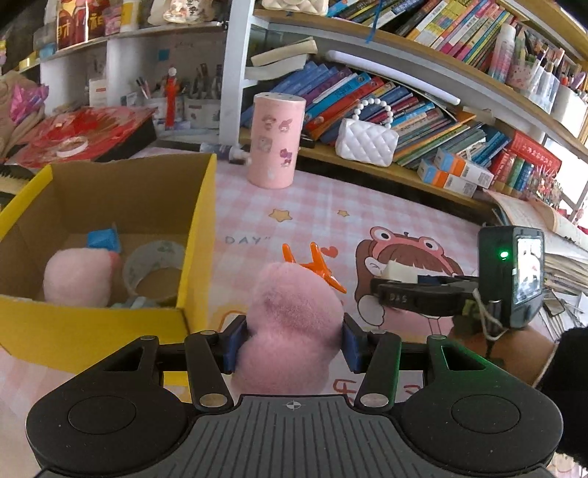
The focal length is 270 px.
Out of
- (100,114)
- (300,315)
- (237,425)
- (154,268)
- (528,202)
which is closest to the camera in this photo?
(237,425)

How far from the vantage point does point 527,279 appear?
152 mm

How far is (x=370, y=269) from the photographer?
0.363 m

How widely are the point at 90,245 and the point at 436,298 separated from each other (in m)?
0.387

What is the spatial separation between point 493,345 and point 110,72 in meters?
0.946

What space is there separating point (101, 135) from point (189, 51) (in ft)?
1.444

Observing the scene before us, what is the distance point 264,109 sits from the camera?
0.391 m

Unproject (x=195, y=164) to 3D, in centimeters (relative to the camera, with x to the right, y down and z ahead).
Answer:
(-11.2, -10.0, 28.4)

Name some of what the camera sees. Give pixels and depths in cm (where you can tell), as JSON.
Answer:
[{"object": "yellow box", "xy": [200, 228]}, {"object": "pink fuzzy plush", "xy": [290, 323], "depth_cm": 11.7}]

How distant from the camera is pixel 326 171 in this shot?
58.8cm

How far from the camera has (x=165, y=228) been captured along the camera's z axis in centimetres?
33.2

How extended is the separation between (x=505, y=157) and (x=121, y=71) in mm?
1073

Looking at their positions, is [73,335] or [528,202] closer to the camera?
[73,335]

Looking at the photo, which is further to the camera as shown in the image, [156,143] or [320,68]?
[156,143]

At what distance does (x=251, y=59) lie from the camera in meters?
0.472

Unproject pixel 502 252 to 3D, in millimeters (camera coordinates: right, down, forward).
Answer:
(146, -1, 153)

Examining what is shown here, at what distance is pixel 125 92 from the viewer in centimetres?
60.1

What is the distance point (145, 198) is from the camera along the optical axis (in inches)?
11.67
